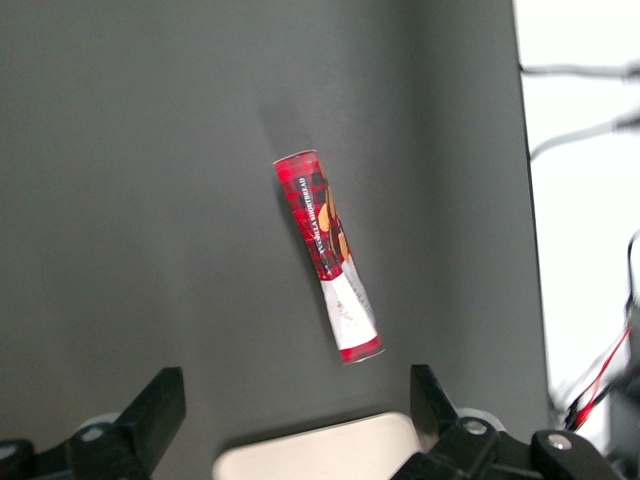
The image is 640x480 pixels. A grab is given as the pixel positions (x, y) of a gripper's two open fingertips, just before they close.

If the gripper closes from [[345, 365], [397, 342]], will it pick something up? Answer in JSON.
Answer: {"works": false, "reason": "slips"}

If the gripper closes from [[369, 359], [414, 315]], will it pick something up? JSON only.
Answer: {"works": false, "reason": "slips"}

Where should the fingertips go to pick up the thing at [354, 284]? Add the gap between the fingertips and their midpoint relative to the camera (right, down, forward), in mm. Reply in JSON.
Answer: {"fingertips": [[305, 266], [350, 250]], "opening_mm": 49, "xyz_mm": [5, 14, 394]}

